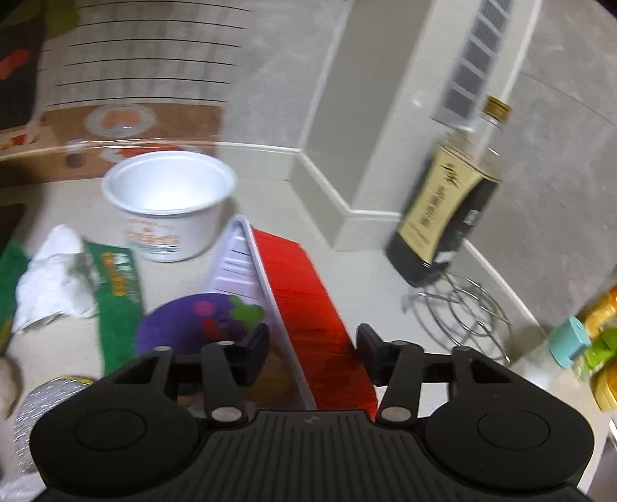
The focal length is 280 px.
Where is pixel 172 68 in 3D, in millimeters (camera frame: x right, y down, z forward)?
(-201, -277, 311)

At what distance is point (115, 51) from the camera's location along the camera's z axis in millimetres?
248

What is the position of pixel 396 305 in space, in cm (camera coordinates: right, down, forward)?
(10.4, 5.4, 34.2)

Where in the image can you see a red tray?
(309,294)

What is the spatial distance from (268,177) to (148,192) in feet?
0.760

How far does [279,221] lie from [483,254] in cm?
31.5

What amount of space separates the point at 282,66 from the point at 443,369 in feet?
1.491

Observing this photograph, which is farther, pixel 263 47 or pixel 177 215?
pixel 263 47

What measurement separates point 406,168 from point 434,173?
0.041 m

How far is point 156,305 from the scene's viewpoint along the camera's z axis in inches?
9.56

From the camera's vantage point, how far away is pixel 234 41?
0.318 meters

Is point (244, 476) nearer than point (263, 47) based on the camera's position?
Yes

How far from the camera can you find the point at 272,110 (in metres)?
0.422

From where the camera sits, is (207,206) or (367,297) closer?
(207,206)

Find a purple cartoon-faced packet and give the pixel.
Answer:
(193, 324)

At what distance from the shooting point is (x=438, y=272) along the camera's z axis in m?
0.366

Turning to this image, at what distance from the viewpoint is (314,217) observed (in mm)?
425

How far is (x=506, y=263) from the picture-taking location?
35.4 centimetres

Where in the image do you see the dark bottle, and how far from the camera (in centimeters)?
(451, 205), 30.6 centimeters

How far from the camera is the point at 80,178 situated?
0.337m

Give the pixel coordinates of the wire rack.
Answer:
[463, 309]
